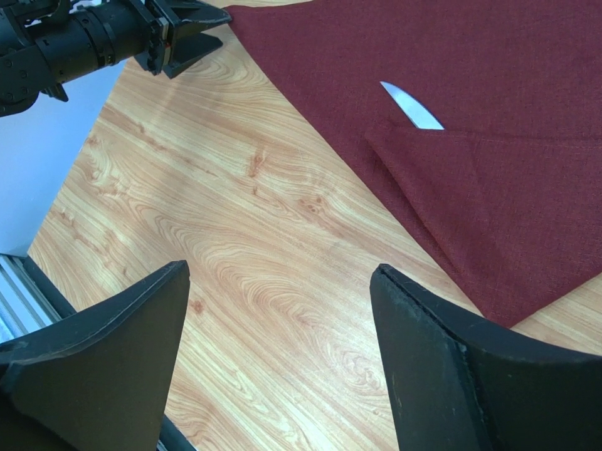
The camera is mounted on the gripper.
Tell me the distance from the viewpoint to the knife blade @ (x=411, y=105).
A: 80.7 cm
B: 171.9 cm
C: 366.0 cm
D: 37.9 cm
D: 37.9 cm
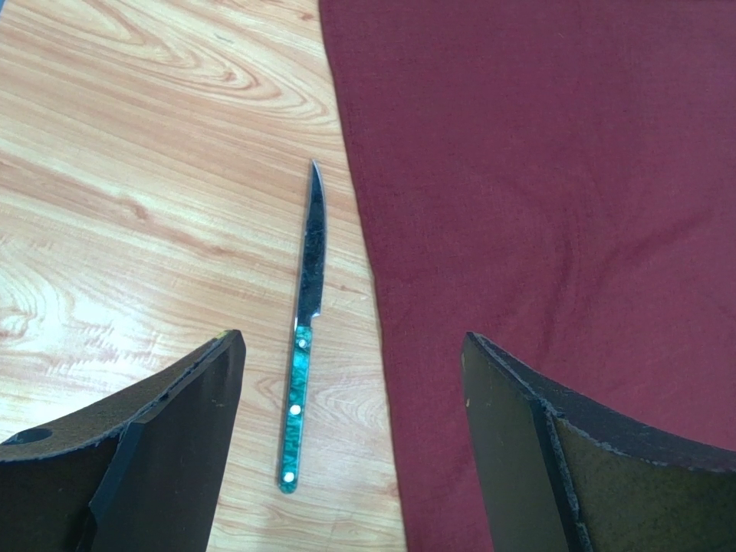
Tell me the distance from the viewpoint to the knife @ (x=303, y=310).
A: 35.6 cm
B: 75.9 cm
A: 35.6 cm
